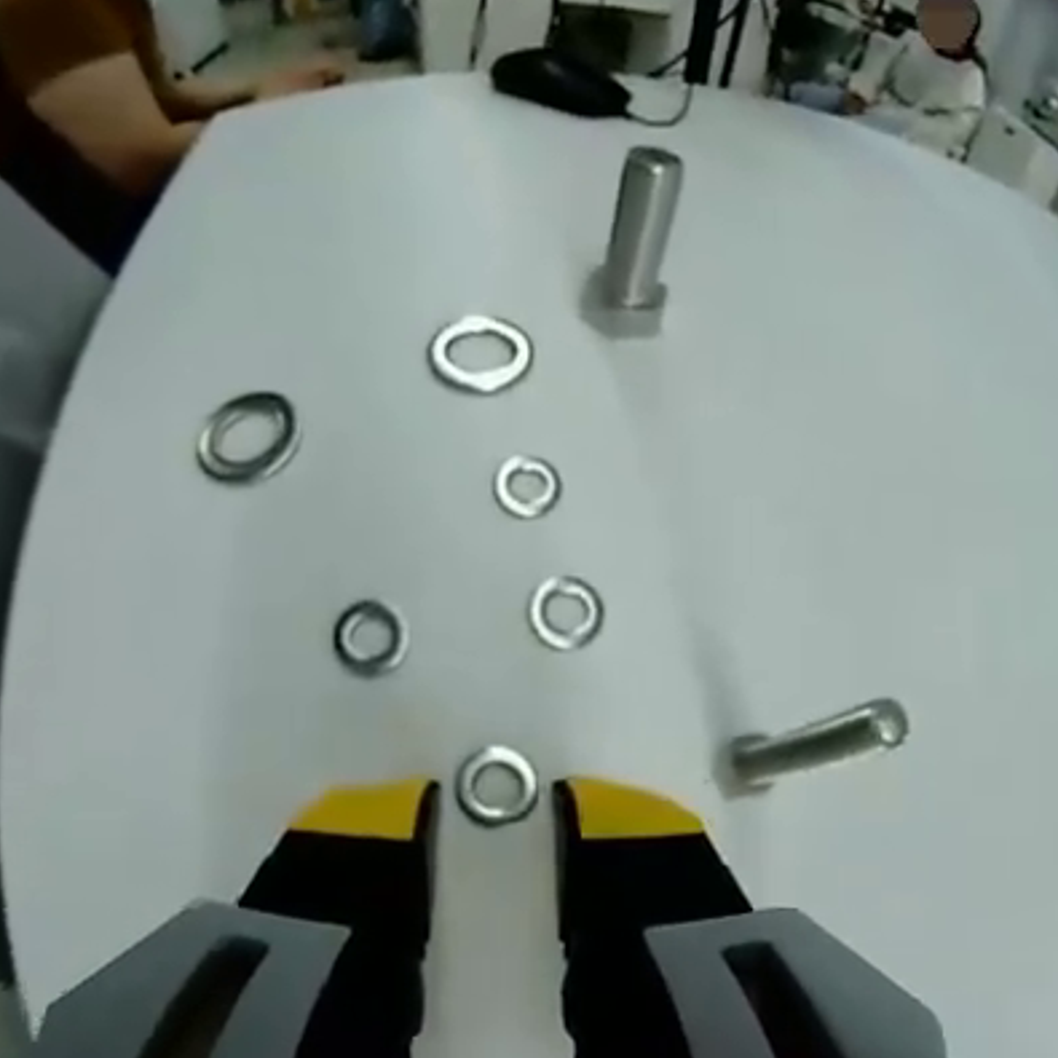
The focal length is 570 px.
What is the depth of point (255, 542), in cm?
15.4
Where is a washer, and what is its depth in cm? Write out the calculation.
Pixel: (445, 354)
Edges: (429, 344), (529, 364)
Apparent size = sqrt((529 - 429)**2 + (364 - 344)**2) = 102 px
Physical size ~ 3.5 cm
Distance = focal length * physical size / apparent size = 570 * 3.5 / 102 = 19.6 cm
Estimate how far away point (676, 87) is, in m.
0.36
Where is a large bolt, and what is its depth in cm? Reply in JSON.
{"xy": [633, 229], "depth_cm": 15.9}
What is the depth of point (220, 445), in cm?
17.1
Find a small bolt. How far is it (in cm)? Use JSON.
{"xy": [818, 737], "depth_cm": 8.5}
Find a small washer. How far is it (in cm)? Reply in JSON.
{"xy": [502, 783], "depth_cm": 12.3}
